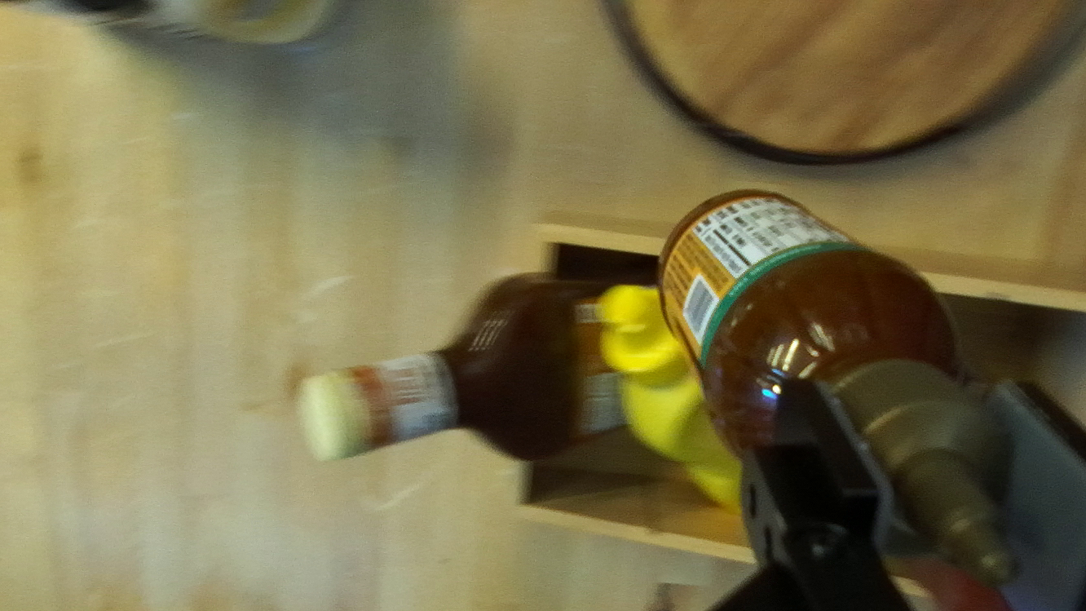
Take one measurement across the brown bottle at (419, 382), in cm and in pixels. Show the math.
True size: about 13.3 cm
Edges: (298, 399), (600, 357)
Apparent size = sqrt((600 - 298)^2 + (399 - 357)^2) = 305 px
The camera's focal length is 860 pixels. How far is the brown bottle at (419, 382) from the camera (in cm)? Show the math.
Distance = focal length * true size / apparent size = 860 * 13.3 / 305 = 37.5 cm
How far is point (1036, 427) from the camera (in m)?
0.144
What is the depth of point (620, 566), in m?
0.514
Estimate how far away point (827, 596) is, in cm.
11.2
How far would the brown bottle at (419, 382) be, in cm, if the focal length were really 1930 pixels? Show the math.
Distance = focal length * true size / apparent size = 1930 * 13.3 / 305 = 84.2 cm
